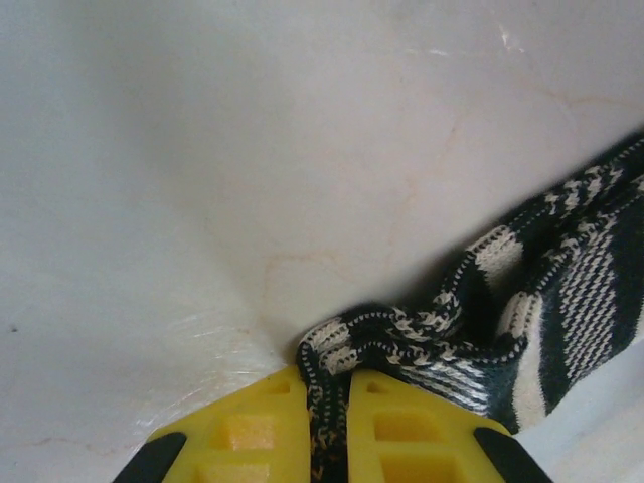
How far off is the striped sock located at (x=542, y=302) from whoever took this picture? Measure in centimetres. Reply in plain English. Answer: From the viewpoint of this photo, the striped sock located at (x=542, y=302) is 9.3 cm away.
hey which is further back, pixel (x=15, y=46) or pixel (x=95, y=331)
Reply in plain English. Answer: Measured from the camera, the farther of pixel (x=15, y=46) and pixel (x=95, y=331) is pixel (x=95, y=331).
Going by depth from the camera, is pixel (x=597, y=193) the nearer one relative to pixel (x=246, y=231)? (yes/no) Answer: no
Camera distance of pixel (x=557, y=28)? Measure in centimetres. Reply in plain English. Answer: Pixel (x=557, y=28) has a depth from the camera of 6.6 cm.
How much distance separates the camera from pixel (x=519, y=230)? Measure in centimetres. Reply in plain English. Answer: From the viewpoint of this photo, pixel (x=519, y=230) is 8.8 cm away.
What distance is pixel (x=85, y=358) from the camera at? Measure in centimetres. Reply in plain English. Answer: Along the camera's viewing axis, pixel (x=85, y=358) is 7.1 cm out.
